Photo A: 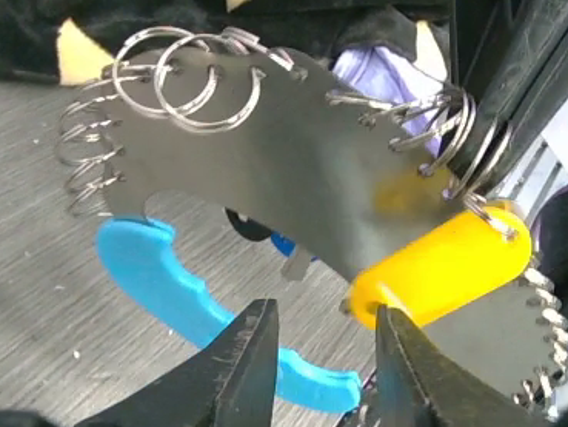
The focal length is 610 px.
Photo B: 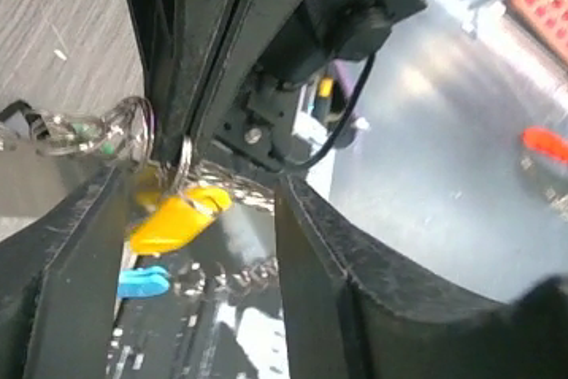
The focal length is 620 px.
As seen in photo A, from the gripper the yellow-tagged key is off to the right.
